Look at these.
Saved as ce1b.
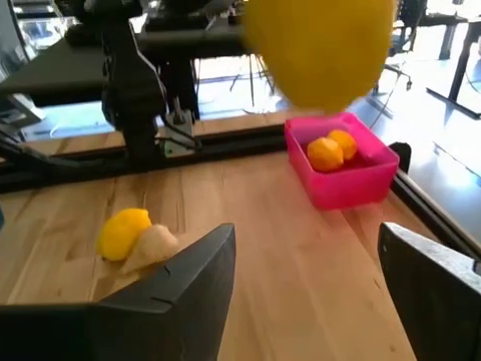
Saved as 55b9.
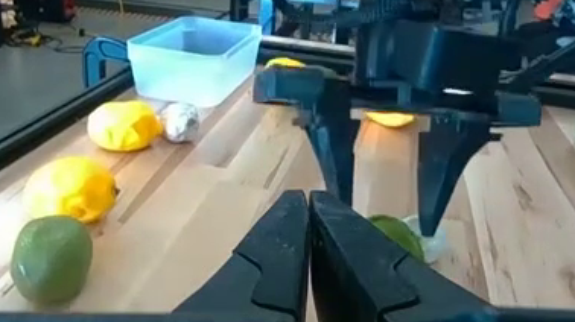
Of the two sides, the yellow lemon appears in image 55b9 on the left.
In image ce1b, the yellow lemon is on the left.
